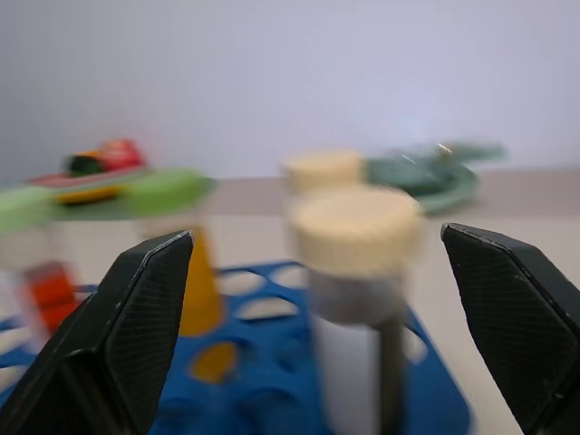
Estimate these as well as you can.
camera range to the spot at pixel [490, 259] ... 3 inches
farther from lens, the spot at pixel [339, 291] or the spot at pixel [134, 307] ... the spot at pixel [339, 291]
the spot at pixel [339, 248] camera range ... 3 inches
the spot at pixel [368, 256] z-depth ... 3 inches
